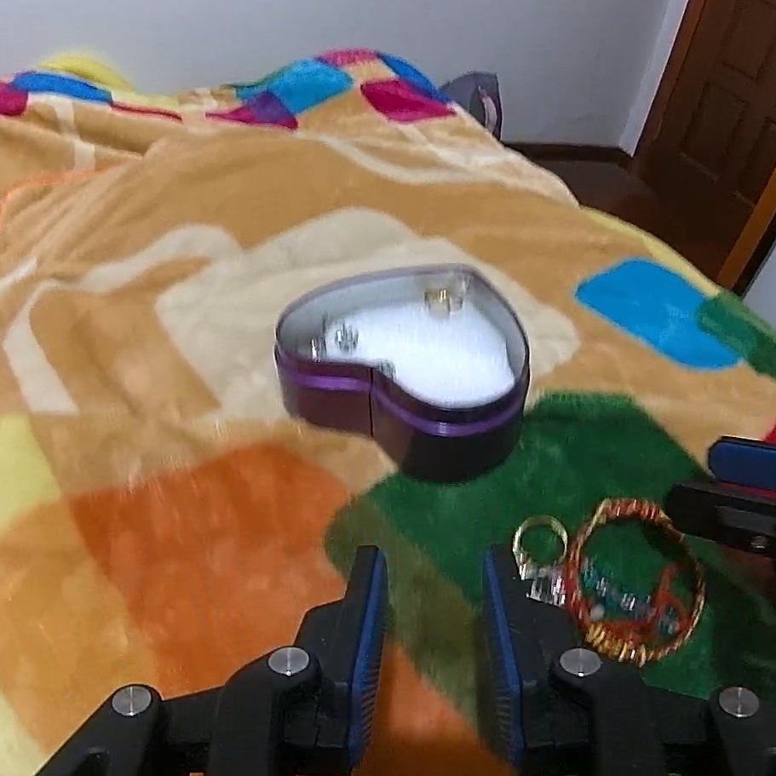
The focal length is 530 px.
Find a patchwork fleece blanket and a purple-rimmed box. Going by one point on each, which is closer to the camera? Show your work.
Patchwork fleece blanket: at (93, 502), depth ≈ 14.2 cm
Purple-rimmed box: at (433, 440), depth ≈ 18.1 cm
Comparison: 14.2 < 18.1
Answer: patchwork fleece blanket
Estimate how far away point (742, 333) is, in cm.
29.8
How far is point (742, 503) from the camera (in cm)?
14.3
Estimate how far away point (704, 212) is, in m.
1.741
